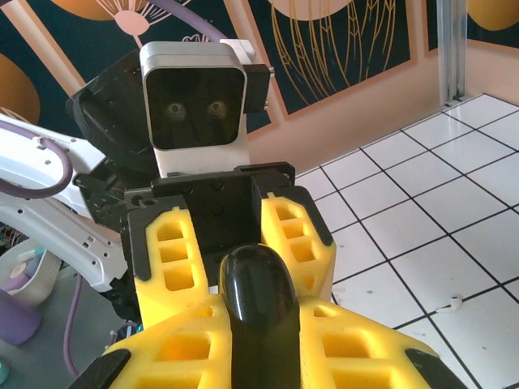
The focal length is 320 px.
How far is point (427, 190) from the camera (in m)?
0.567
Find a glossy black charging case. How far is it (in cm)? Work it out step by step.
Location: (258, 292)
Opposite edges: (231, 320), (298, 314)
Span in the image = sqrt((298 - 231)^2 + (320 - 314)^2) = 67 px
Actual span ≈ 1.7 cm
Depth = focal length * actual span / span in the image = 320 * 1.7 / 67 = 8.1 cm
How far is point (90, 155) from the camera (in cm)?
29.5
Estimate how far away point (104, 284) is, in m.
0.445
